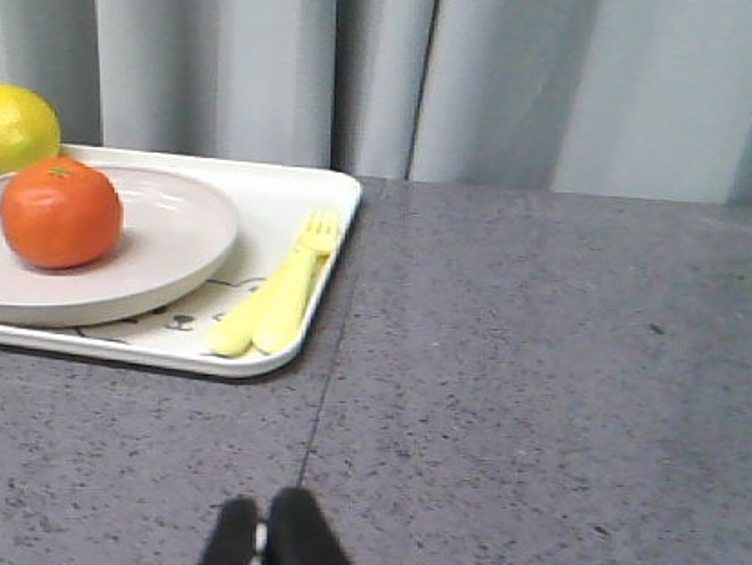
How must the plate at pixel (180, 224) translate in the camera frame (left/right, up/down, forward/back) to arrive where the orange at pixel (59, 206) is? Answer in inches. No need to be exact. 2 inches to the left, 0 inches up and 4 inches back
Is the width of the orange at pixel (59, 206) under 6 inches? Yes
